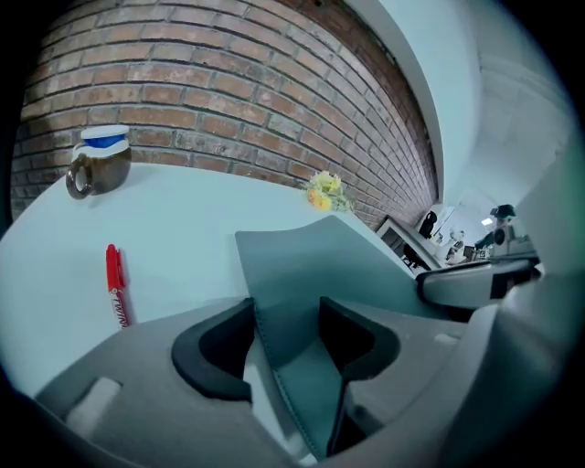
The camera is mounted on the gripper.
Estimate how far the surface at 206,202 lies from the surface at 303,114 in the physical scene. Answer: Straight line: 41.4cm.
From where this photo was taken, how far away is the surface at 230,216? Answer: Depth: 19.0cm.
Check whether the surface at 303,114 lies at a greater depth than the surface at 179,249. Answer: yes
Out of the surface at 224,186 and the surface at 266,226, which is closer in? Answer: The closer one is the surface at 266,226.
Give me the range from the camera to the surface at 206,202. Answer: Maybe 19.0cm.
